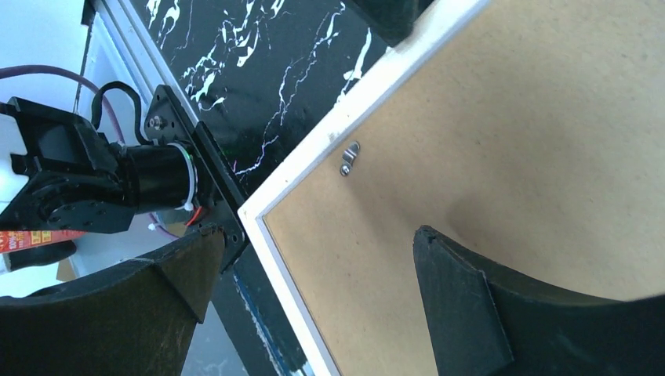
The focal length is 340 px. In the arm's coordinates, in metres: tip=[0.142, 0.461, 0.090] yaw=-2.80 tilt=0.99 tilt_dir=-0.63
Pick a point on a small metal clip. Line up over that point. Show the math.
Small metal clip: pixel (352, 152)
Where the gripper would land: (384, 214)
Gap right in the image ≈ -0.020 m
Gap up in the image ≈ 0.035 m
Image right, in the arm's axes = (cos(yaw), sin(yaw)) = (cos(-2.80), sin(-2.80)) = (-0.942, -0.335)
Image up, in the arm's axes = (-sin(yaw), cos(yaw)) = (0.335, -0.942)
Move = gap right * image right + gap up * image up = -0.020 * (-0.942, -0.335) + 0.035 * (0.335, -0.942) = (0.031, -0.026) m
New position = tip + move = (0.142, 0.461) + (0.031, -0.026) = (0.173, 0.435) m
Length of the move = sqrt(0.031^2 + (-0.026)^2) = 0.040 m
Already lined up (within 0.02 m)? 0.040 >= 0.02, so no
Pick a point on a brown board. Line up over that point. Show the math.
Brown board: pixel (511, 158)
Where the gripper would land: (384, 214)
Gap right in the image ≈ 0.065 m
Gap up in the image ≈ 0.032 m
Image right, in the arm's axes = (cos(yaw), sin(yaw)) = (cos(-2.80), sin(-2.80)) = (-0.942, -0.335)
Image up, in the arm's axes = (-sin(yaw), cos(yaw)) = (0.335, -0.942)
Move = gap right * image right + gap up * image up = 0.065 * (-0.942, -0.335) + 0.032 * (0.335, -0.942) = (-0.051, -0.052) m
New position = tip + move = (0.142, 0.461) + (-0.051, -0.052) = (0.091, 0.409) m
Length of the move = sqrt((-0.051)^2 + (-0.052)^2) = 0.073 m
Already lined up (within 0.02 m)? 0.073 >= 0.02, so no
